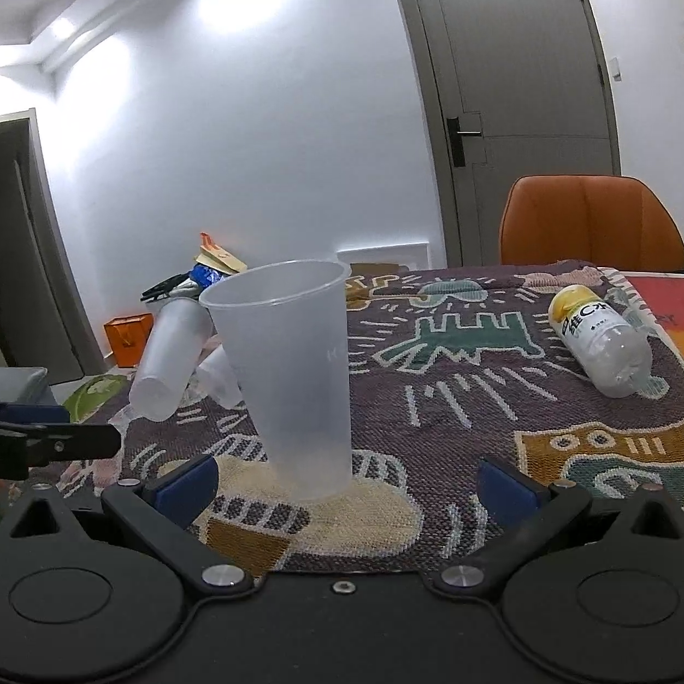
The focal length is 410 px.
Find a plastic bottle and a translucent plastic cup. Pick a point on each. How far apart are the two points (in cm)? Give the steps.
Plastic bottle: at (609, 348), depth ≈ 28.2 cm
Translucent plastic cup: at (278, 317), depth ≈ 19.4 cm
Offset in the image plane ≈ 24.8 cm
Depth offset = 28.2 − 19.4 = 8.8 cm
Distance = √(offset in the image plane² + depth offset²) = √(24.8² + 8.8²) = 26.3 cm
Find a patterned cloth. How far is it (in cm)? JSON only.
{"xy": [461, 371], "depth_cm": 38.3}
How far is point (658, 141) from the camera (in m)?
0.956
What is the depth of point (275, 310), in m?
0.192
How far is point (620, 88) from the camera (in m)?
1.102
